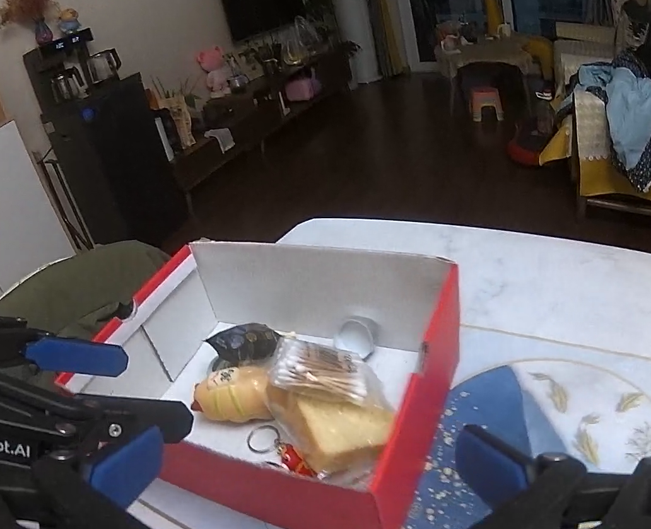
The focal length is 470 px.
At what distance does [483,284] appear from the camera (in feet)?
1.66

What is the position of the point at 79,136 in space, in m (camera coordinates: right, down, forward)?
(-1.144, -0.633, 1.946)

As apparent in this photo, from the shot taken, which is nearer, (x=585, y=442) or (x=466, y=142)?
(x=585, y=442)

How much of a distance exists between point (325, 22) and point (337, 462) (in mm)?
4403

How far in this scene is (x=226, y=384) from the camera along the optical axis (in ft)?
1.26

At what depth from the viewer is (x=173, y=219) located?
2450 millimetres

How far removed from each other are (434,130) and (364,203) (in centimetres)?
108.7

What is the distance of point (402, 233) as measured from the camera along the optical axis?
0.62 metres

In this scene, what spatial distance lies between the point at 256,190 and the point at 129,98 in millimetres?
932

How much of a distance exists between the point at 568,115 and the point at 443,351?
6.206 ft

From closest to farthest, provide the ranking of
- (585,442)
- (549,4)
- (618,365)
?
1. (585,442)
2. (618,365)
3. (549,4)

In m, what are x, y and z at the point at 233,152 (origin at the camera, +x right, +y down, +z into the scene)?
(-0.572, -0.709, 2.867)

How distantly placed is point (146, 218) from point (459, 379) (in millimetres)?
2180

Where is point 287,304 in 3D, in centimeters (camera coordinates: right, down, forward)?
(-3.8, 4.1, 47.4)

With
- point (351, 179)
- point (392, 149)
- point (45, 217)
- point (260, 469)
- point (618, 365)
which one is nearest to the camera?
point (260, 469)

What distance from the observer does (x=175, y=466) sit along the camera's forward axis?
310 mm

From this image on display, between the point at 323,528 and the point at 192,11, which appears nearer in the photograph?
the point at 323,528

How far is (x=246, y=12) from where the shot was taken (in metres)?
3.26

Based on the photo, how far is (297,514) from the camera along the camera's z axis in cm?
27.7

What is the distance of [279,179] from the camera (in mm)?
2783

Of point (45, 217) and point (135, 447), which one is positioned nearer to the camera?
point (135, 447)

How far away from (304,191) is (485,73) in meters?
1.70

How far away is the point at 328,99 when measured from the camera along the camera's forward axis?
416.2cm
